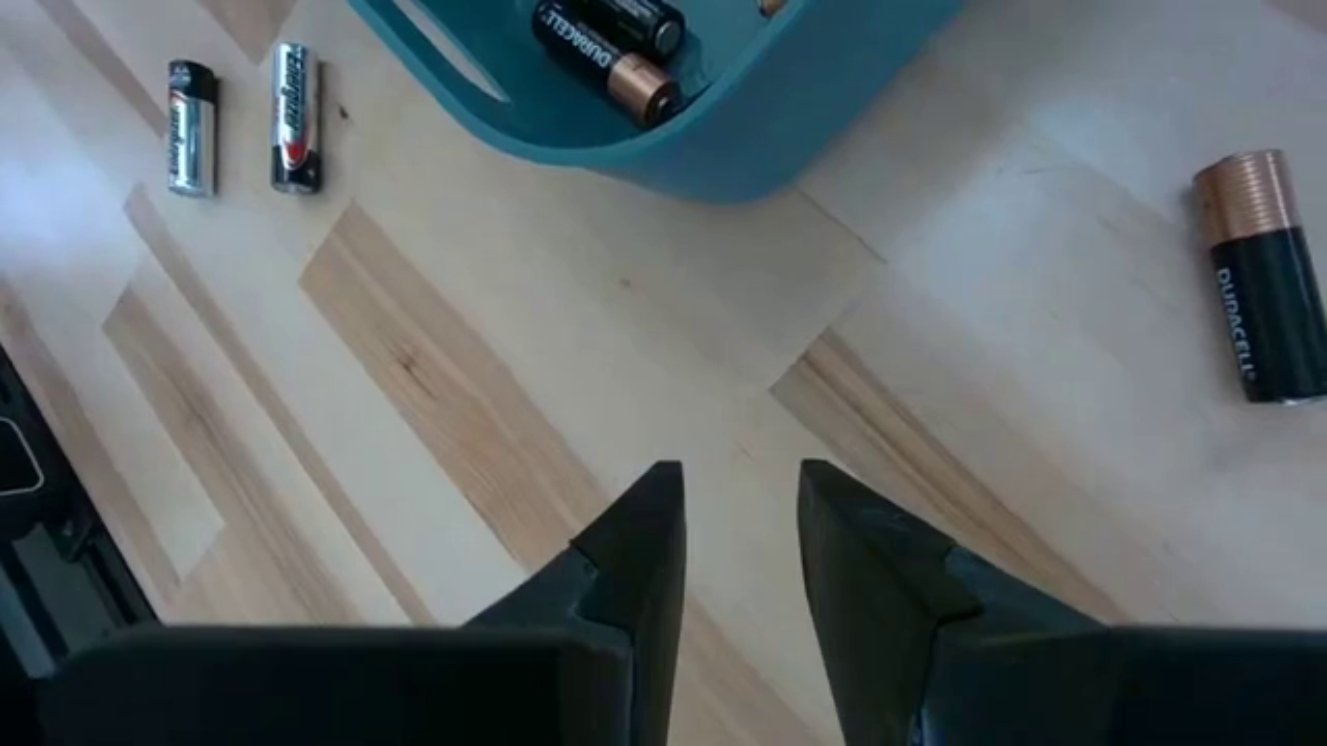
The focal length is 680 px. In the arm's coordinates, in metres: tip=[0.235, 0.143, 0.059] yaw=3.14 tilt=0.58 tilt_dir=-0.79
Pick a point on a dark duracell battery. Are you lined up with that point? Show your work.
Dark duracell battery: pixel (1265, 274)
Going straight down, the gripper lands at: (821, 463)
Error right in the picture ≈ 0.087 m
Error up in the picture ≈ 0.039 m
Picture right, in the arm's axes = (cos(yaw), sin(yaw)) = (cos(3.14), sin(3.14)) = (-1.000, 0.002)
Picture up, in the arm's axes = (-sin(yaw), cos(yaw)) = (-0.002, -1.000)
Move = error right · picture right + error up · picture up = 0.087 · (-1.000, 0.002) + 0.039 · (-0.002, -1.000) = (-0.087, -0.039) m
New position = tip + move = (0.235, 0.143) + (-0.087, -0.039) = (0.148, 0.104) m
Length of the move = √((-0.087)² + (-0.039)²) = 0.095 m
Lined up (within 0.02 m)? 0.095 ≥ 0.02, so no
